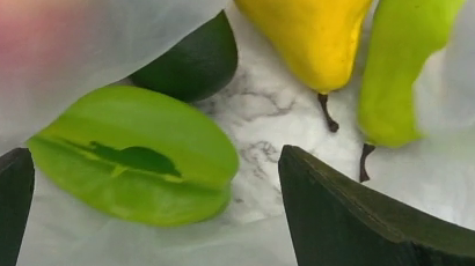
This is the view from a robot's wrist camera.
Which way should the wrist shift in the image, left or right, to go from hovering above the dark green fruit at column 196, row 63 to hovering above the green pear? Right.
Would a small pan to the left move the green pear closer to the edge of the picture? Yes.
